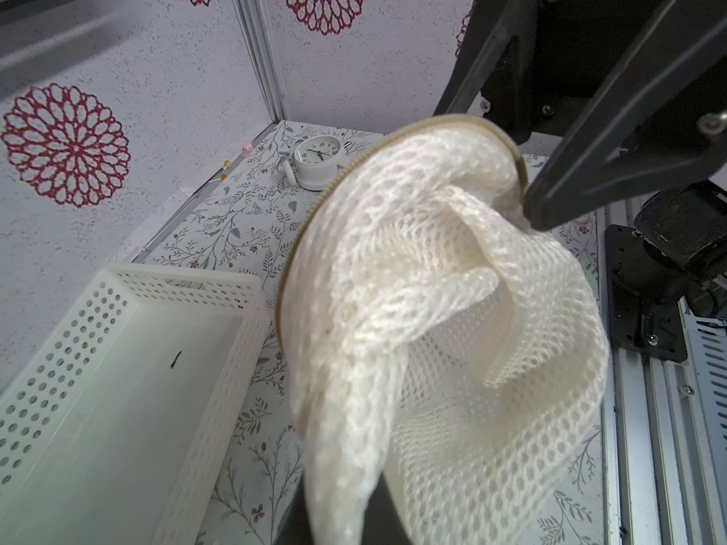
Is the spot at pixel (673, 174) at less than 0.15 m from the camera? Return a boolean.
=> True
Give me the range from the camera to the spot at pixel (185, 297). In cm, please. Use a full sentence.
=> The spot at pixel (185, 297) is at a depth of 43.6 cm.
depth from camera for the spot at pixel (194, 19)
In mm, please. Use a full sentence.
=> Measured from the camera, the spot at pixel (194, 19) is 547 mm away.
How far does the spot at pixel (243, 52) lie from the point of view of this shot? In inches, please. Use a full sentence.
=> The spot at pixel (243, 52) lies at roughly 25.9 in from the camera.
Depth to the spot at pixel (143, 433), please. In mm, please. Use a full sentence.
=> The z-distance from the camera to the spot at pixel (143, 433) is 354 mm.
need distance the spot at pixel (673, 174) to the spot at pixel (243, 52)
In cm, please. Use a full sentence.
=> The spot at pixel (243, 52) lies at a distance from the spot at pixel (673, 174) of about 79.0 cm.
